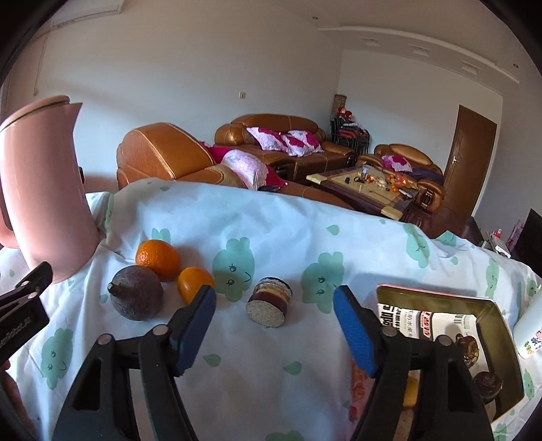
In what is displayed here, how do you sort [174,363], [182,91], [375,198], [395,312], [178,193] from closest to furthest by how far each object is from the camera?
[174,363] < [395,312] < [178,193] < [375,198] < [182,91]

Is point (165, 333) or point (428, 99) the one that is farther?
point (428, 99)

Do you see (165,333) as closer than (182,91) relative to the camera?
Yes

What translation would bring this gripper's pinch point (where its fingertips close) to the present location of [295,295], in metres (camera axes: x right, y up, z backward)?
(0.020, -0.022, -0.063)

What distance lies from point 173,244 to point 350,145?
3980 mm

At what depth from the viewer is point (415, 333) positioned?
0.160m

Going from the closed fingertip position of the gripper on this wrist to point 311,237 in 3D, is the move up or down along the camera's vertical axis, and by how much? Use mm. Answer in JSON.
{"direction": "up", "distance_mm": 33}

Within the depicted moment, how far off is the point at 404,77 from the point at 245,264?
471.4cm

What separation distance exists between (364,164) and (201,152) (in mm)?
2869

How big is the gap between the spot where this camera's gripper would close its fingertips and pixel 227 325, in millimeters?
69

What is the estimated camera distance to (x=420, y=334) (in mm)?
158

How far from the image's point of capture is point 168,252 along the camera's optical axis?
18.2 centimetres

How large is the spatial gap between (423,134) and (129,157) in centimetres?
447.5

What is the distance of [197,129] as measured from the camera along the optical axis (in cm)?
210.6

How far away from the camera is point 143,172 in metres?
1.046

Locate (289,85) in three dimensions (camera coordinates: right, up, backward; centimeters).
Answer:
(25.3, 237.3, -272.4)

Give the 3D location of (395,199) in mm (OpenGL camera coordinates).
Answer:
(995, 280, -1468)

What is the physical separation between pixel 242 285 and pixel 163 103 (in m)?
2.306

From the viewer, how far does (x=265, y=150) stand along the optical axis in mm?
2082

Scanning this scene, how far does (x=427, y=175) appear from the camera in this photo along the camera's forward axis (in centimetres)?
261.1

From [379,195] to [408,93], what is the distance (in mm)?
3287

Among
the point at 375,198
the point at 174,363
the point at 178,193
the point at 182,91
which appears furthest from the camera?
the point at 182,91

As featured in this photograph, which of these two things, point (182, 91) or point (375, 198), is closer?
point (375, 198)

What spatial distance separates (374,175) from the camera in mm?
1914

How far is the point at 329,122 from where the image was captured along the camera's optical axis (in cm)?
390.2

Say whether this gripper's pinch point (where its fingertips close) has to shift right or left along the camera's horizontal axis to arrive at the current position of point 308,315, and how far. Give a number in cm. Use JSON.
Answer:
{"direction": "right", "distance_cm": 3.1}

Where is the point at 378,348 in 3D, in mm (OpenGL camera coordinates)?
(41, -44, -64)
